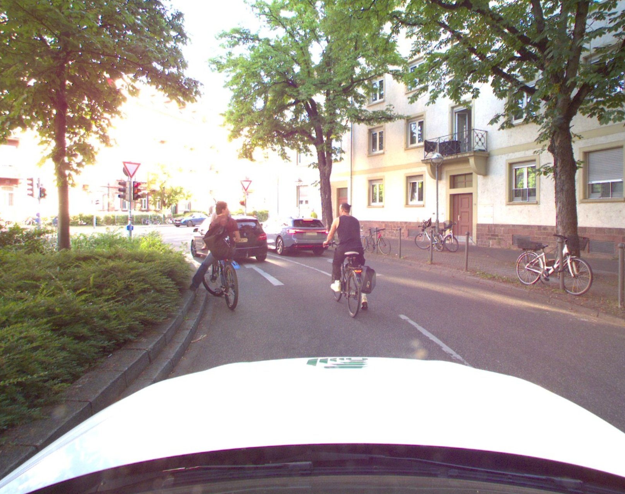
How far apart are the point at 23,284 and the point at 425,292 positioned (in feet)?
20.7

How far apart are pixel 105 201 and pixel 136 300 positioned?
156 ft

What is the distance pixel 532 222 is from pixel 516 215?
0.73 metres

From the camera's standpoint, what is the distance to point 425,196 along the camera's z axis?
18.7 m

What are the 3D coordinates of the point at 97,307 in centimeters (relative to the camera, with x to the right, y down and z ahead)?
(-212, 58, 392)

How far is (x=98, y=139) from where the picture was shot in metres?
10.3

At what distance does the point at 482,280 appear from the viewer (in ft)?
28.2

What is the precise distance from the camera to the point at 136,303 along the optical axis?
183 inches

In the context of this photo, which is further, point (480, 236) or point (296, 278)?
point (480, 236)

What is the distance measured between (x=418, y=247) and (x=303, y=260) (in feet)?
19.3

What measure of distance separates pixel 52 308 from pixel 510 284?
7974 millimetres

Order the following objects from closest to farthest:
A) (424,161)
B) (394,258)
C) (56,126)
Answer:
(56,126)
(394,258)
(424,161)

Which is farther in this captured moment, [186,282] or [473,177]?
[473,177]

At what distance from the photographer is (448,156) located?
16.0 meters

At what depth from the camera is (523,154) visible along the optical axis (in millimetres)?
13650

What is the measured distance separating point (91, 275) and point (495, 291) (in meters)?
7.10

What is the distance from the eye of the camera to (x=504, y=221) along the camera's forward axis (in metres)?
14.8

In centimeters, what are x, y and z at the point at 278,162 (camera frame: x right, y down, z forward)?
(-251, -639, 2836)

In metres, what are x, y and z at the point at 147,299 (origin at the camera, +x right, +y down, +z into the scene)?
(-2.01, 0.62, 4.80)

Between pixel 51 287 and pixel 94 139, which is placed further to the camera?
pixel 94 139

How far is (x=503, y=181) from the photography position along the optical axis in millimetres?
14616

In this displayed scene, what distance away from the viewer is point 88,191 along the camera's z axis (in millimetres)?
43968

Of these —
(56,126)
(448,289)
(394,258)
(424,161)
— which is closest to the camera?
(448,289)
